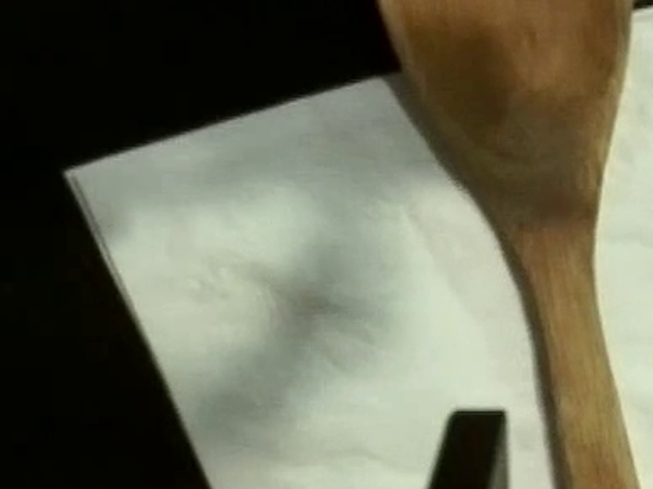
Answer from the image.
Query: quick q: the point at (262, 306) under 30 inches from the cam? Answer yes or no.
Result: Yes
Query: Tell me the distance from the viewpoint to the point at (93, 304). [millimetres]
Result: Close to 261 millimetres.
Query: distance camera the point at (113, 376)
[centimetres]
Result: It's 26.7 centimetres away.
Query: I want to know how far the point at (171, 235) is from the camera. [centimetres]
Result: Close to 25.6 centimetres.
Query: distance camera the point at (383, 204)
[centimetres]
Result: Depth: 25.5 centimetres.
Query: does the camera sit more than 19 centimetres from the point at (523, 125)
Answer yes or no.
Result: Yes
